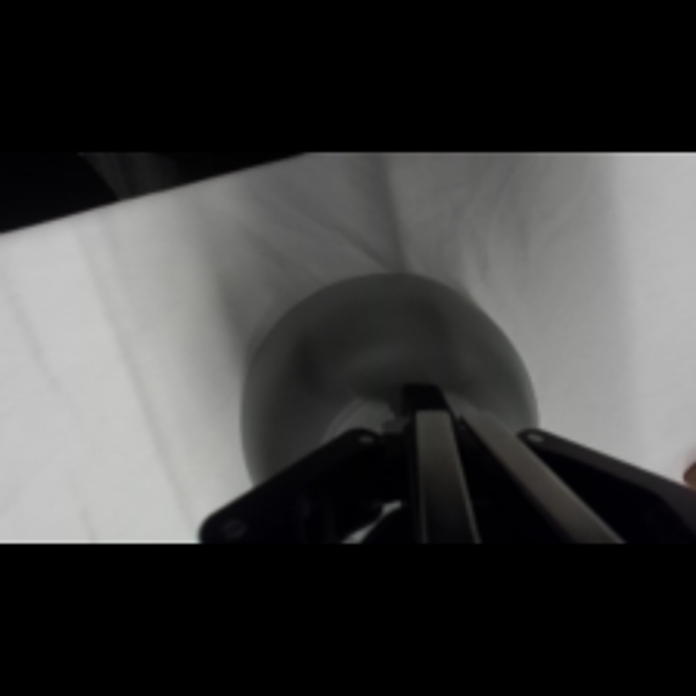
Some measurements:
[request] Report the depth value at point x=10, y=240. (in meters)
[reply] 0.199 meters from the camera.
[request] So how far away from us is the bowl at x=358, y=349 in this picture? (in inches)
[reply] It's 6.9 inches away.
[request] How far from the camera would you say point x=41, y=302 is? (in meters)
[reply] Looks like 0.206 meters.
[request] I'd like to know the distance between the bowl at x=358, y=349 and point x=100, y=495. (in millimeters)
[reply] Roughly 187 millimeters.
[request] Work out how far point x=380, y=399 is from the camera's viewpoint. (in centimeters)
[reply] 16.1 centimeters.
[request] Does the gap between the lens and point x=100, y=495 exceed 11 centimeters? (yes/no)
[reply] Yes.
